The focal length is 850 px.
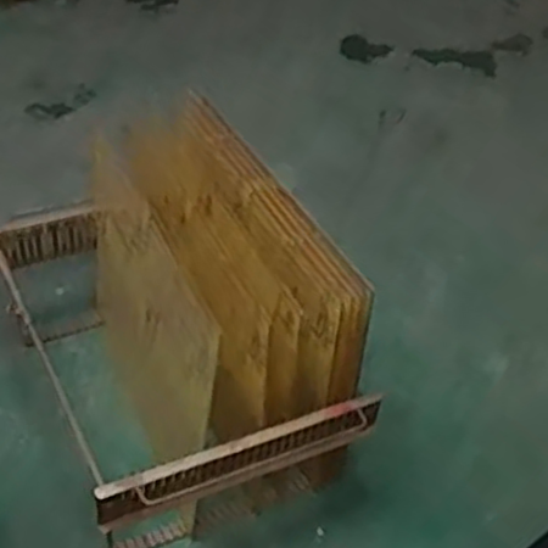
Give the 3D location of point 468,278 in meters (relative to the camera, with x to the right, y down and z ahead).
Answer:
(0.364, 0.009, 1.608)

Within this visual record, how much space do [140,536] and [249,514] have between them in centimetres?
15.6

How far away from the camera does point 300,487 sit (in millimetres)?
1243

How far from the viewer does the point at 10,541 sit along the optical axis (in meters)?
1.15

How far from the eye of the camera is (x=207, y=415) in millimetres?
1038

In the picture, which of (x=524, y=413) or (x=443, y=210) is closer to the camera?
(x=524, y=413)

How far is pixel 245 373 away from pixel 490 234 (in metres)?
0.81

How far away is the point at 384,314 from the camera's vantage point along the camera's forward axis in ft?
4.88

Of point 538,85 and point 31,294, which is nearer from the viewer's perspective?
point 31,294

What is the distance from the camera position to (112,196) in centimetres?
131.6

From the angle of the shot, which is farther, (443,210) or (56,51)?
(56,51)

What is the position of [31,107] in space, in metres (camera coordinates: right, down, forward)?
(-0.532, -0.362, 1.885)

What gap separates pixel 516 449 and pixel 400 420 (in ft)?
0.62

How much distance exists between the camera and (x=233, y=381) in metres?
1.08

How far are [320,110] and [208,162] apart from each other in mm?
857

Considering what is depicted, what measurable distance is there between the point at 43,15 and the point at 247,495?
1.45 metres

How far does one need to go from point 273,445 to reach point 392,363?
40.2cm

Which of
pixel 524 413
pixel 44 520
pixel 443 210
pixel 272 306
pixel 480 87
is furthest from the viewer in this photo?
pixel 480 87

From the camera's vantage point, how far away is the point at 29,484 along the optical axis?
4.010 ft

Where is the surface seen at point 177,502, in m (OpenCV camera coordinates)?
(-0.124, 0.291, 1.068)

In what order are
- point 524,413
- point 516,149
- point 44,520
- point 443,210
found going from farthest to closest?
1. point 516,149
2. point 443,210
3. point 524,413
4. point 44,520

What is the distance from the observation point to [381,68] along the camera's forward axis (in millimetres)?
2142

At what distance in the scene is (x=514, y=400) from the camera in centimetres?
141.5
